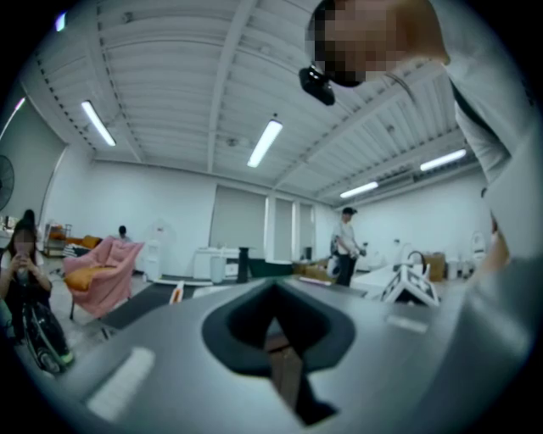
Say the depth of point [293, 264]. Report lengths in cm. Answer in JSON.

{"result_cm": 324.1}

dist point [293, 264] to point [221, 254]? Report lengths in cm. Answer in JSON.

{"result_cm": 186.6}

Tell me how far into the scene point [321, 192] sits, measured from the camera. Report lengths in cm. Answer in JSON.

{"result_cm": 419.8}

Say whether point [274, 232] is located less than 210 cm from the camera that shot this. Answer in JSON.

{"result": false}

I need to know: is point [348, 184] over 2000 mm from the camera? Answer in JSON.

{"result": true}

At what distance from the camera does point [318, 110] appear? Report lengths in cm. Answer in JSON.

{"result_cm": 150.8}

